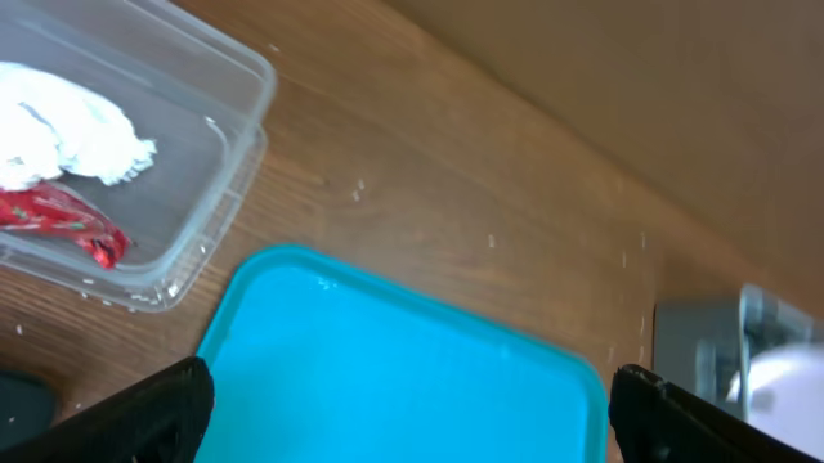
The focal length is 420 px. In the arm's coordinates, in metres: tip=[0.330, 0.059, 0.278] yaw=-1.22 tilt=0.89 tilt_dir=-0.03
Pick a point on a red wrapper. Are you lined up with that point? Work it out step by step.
Red wrapper: at (46, 211)
Spot straight below the gripper: (265, 382)
Gap right in the image: about -0.159 m
Gap up in the image: about 0.106 m
Image right, in the arm's axes = (cos(yaw), sin(yaw)) = (cos(-1.22), sin(-1.22)) = (0.344, -0.939)
Image up, in the arm's axes = (-sin(yaw), cos(yaw)) = (0.939, 0.344)
Move = gap right * image right + gap up * image up = -0.159 * (0.344, -0.939) + 0.106 * (0.939, 0.344) = (0.045, 0.186) m
New position = tip + move = (0.330, 0.059) + (0.045, 0.186) = (0.375, 0.245) m
Length of the move = sqrt(0.045^2 + 0.186^2) = 0.191 m
Lined up (within 0.02 m)? 0.191 >= 0.02, so no
